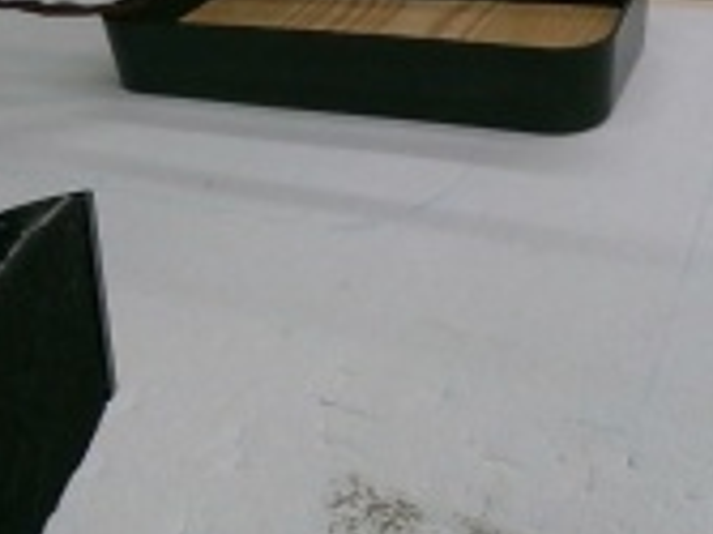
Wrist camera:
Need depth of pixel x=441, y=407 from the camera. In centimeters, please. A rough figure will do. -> 20
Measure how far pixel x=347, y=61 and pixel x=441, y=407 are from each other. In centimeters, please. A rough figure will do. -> 15
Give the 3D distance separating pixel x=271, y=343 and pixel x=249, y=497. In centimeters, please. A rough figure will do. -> 5
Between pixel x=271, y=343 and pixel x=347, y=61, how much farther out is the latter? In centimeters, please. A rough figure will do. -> 9
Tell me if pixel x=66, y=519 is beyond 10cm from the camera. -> yes
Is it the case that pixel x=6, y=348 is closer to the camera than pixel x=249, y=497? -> yes
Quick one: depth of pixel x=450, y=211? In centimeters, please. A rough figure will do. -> 26
